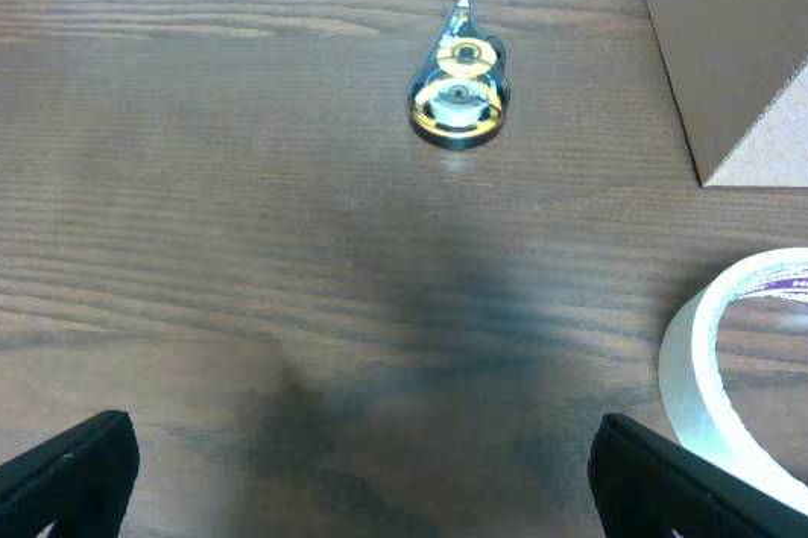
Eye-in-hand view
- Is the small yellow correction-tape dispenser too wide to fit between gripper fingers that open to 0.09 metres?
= Nope
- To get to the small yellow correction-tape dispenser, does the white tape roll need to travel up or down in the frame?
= up
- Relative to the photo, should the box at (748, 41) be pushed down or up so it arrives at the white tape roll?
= down
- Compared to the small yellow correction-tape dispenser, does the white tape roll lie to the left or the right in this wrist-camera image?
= right
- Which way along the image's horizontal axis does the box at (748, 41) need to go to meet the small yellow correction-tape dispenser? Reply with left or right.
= left
